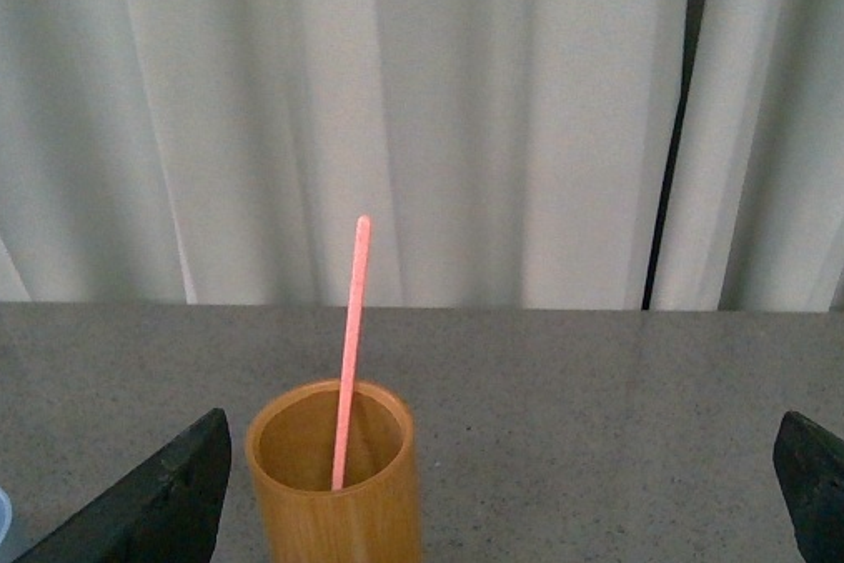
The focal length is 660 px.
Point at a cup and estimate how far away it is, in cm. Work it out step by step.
Location: (343, 547)
Opposite edges: (268, 540), (419, 504)
Size in the image = √((419 - 268)² + (540 - 504)²) = 155 px
True size ≈ 7.3 cm
Distance from the camera = focal length · true size / size in the image = 660 · 7.3 / 155 = 31.1 cm
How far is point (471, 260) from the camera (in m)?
0.657
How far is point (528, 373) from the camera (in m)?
0.566
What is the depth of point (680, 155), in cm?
59.5
